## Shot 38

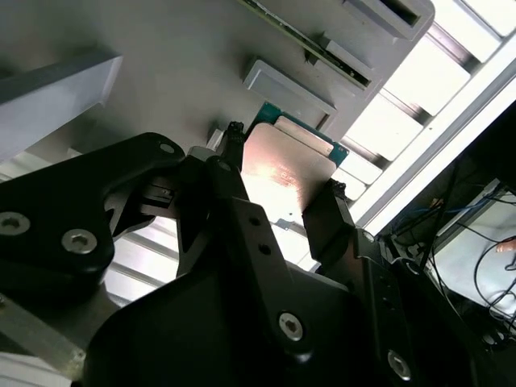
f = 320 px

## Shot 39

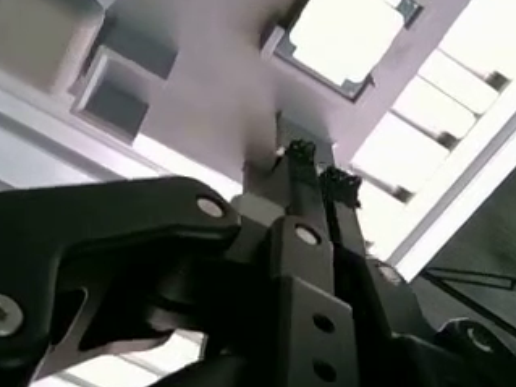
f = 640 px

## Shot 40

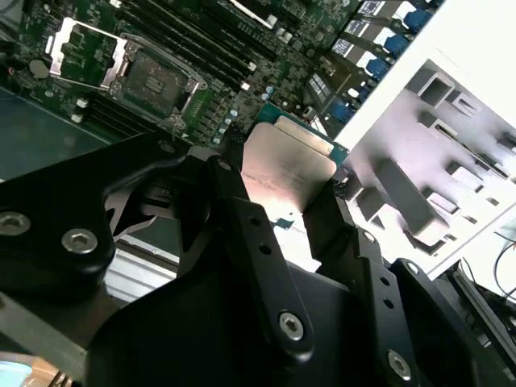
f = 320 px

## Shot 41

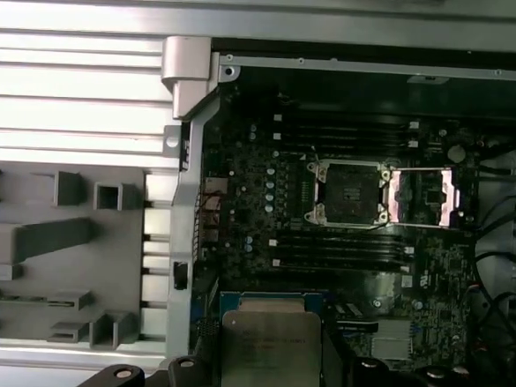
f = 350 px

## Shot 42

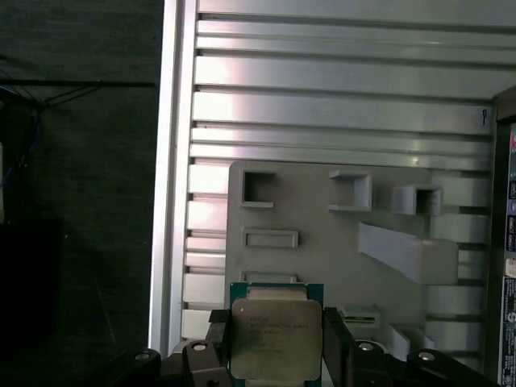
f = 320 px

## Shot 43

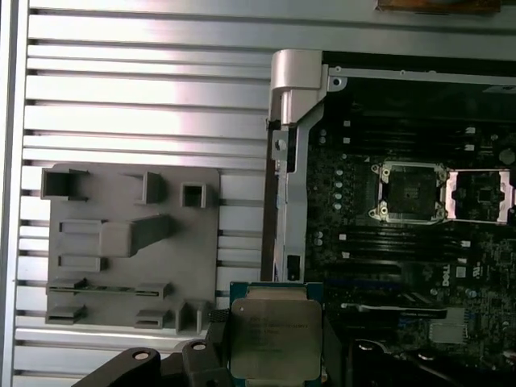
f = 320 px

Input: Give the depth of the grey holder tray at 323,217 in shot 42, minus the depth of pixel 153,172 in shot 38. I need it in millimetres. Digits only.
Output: 245
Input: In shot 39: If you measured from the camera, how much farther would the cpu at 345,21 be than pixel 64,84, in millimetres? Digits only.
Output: 111
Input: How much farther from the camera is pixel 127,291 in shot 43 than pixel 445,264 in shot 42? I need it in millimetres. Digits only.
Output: 193
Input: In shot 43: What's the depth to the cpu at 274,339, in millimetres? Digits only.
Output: 149
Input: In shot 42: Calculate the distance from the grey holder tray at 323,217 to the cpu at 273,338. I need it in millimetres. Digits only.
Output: 209
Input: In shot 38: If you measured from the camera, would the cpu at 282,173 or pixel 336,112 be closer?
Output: cpu at 282,173
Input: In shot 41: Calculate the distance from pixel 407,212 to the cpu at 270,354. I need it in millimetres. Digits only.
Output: 299
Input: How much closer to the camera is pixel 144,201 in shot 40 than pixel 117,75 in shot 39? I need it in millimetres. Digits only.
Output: 231
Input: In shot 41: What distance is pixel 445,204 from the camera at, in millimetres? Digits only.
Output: 352
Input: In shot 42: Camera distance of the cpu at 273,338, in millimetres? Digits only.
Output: 149
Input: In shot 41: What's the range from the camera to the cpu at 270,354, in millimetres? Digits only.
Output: 148
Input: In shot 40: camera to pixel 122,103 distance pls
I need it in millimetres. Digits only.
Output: 370
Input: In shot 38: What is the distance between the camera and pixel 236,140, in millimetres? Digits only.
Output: 133
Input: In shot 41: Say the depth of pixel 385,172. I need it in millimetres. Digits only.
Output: 389
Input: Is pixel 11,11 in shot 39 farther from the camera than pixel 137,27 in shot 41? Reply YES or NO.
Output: NO.
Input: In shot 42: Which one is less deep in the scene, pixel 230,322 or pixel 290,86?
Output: pixel 230,322
